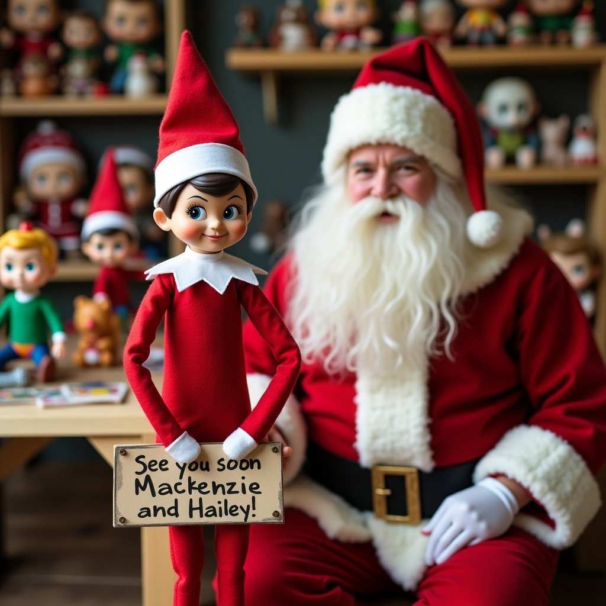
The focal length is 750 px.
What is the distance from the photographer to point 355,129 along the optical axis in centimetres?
125

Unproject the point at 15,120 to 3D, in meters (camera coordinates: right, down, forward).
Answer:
(-0.86, -0.55, 2.26)

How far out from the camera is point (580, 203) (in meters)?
2.21

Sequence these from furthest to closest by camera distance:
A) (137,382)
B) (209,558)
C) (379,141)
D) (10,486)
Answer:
(10,486) > (209,558) > (379,141) > (137,382)

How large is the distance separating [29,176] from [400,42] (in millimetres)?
1115

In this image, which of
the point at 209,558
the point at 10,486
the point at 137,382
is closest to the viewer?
the point at 137,382

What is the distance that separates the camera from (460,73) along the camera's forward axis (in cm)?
217

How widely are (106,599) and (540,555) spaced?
33.4 inches

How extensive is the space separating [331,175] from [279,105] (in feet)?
3.08

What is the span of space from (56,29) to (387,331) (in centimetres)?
161

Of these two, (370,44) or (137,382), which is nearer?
(137,382)

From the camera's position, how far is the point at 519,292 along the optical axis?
1.26m

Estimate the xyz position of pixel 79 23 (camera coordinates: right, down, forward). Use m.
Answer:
(-0.63, -0.79, 2.13)

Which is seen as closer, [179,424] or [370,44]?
[179,424]

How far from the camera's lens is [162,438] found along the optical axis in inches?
33.4

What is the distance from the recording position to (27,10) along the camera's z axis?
214 centimetres

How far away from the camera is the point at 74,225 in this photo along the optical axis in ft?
7.29

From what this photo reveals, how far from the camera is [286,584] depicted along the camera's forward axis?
3.72ft

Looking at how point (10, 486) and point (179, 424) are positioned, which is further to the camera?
point (10, 486)

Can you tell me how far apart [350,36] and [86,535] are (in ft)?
4.82

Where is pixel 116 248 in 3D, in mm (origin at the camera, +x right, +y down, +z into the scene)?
(-382, -111, 1542)

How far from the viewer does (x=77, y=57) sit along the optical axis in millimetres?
2178

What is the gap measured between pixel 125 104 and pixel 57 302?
65 centimetres
